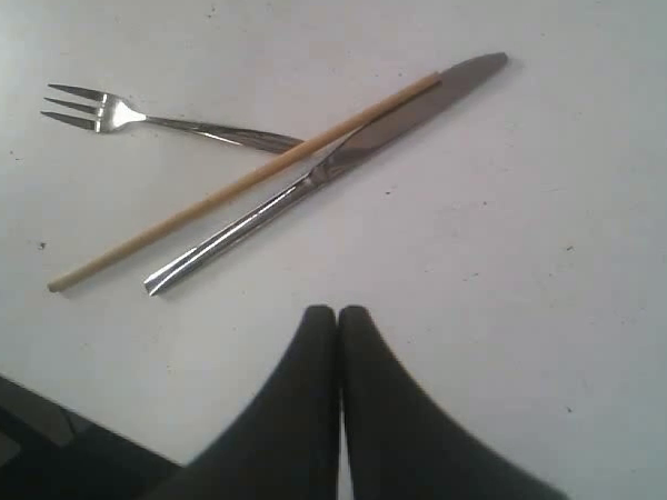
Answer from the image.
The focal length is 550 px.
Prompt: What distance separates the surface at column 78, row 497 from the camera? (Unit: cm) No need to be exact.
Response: That's 31 cm.

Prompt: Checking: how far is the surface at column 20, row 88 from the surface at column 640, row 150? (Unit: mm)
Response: Just about 341 mm.

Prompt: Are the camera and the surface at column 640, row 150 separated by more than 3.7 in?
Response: Yes

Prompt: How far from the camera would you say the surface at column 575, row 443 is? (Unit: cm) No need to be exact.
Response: The surface at column 575, row 443 sits about 23 cm away.

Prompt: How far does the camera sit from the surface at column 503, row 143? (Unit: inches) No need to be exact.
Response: I'd say 10 in.

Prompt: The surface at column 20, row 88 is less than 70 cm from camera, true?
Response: Yes

